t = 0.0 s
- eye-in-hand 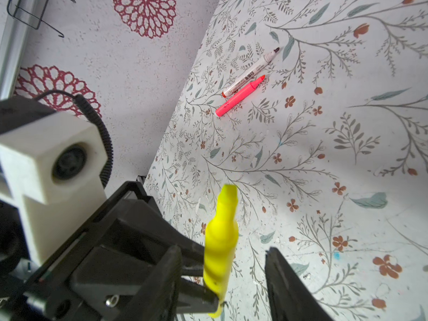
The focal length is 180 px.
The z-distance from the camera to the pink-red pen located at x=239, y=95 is 33.5 centimeters.
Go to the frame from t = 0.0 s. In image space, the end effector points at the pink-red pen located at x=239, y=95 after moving up.
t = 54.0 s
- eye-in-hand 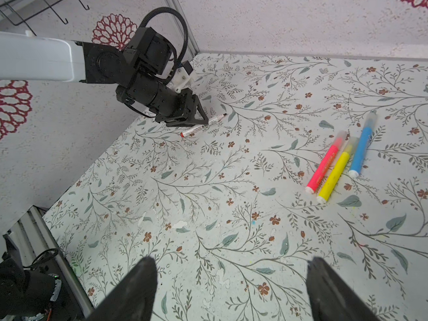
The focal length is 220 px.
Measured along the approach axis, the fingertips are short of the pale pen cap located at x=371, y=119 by 32.4 centimeters.
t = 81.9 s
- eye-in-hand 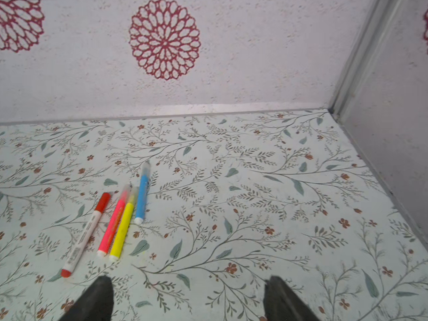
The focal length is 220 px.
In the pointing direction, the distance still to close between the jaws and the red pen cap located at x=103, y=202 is 28.7 centimeters.
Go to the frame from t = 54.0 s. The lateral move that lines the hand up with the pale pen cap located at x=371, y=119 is 26.7 centimeters right.
